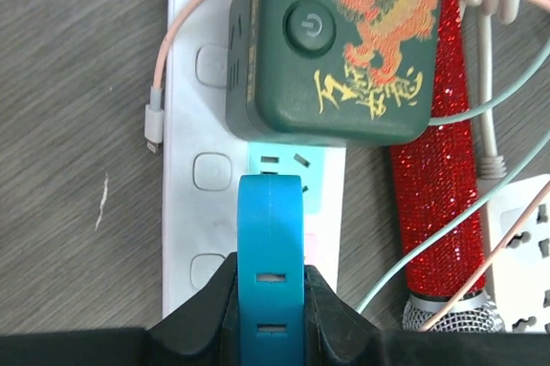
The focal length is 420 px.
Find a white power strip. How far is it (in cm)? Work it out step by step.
Position in the image: (203, 173)
Opposite edges: (163, 152), (344, 155)
Size in the image = √((344 − 163)² + (155 − 152)²) = 181 px
Real size ≈ 7.8 cm
Depth = focal length × real size / size in the image = 420 × 7.8 / 181 = 18.1 cm
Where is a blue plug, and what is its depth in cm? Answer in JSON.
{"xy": [270, 225], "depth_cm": 10.2}
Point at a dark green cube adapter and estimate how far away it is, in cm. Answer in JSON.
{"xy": [340, 57], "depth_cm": 11.6}
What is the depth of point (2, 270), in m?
0.179
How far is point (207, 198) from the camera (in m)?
0.170
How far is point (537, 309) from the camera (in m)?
0.229
